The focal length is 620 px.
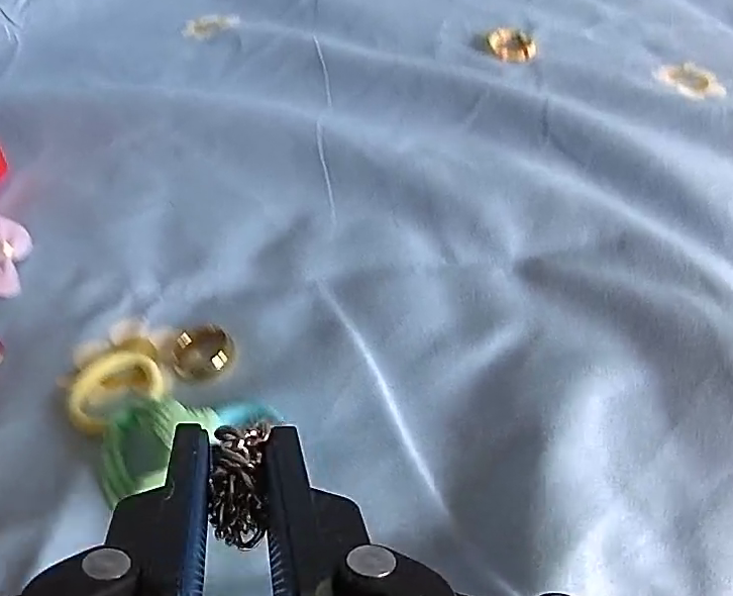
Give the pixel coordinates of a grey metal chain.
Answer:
(237, 493)

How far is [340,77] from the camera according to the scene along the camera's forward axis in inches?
13.12

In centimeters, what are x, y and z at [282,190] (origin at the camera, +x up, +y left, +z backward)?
(4.9, 3.8, -28.2)

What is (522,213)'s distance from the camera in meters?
0.245

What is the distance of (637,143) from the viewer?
0.832 ft

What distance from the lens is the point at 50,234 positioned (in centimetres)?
29.2

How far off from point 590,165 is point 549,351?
100 mm

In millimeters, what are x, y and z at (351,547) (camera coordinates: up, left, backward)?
(-35, 1, -82)

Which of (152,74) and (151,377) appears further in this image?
(152,74)

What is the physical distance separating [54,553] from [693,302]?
0.223m

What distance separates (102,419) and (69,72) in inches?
13.43

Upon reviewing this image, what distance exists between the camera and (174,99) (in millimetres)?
340

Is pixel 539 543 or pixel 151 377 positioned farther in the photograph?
pixel 151 377

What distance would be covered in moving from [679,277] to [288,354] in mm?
146

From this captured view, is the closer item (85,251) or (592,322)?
(592,322)

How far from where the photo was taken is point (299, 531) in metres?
0.084

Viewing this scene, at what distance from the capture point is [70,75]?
1.362 ft

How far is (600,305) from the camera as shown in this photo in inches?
8.14
